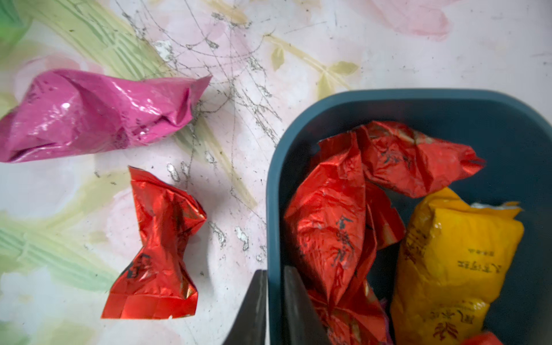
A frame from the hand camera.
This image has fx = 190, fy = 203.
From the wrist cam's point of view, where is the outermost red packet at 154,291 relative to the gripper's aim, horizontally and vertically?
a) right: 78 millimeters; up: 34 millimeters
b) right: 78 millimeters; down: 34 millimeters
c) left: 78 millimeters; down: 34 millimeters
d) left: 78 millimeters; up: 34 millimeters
c) left: 78 millimeters; down: 34 millimeters
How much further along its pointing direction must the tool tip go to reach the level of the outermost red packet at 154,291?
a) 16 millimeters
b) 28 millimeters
a) 16 millimeters
